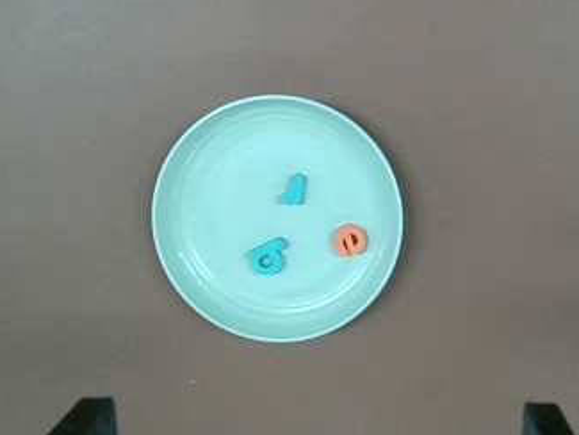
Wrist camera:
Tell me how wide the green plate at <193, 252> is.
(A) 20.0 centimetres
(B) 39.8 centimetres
A
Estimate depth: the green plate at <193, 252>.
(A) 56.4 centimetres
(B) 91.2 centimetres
A
